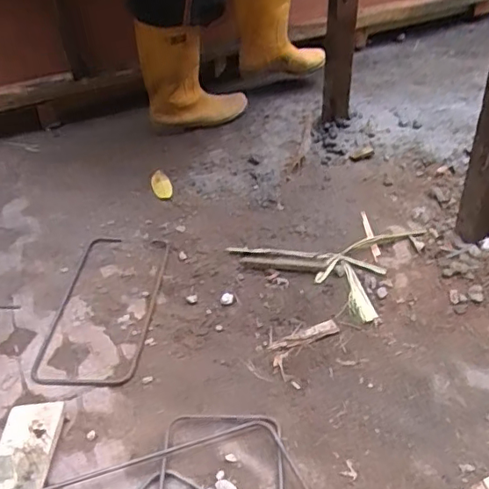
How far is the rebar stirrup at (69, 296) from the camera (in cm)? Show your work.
Endpoints: (121, 238), (75, 387)
True size ≈ 27.9 cm
Size in the image = sqrt((121 - 75)^2 + (387 - 238)^2) = 156 px
Focal length ≈ 550 px
Distance = focal length * true size / size in the image = 550 * 27.9 / 156 = 98.4 cm
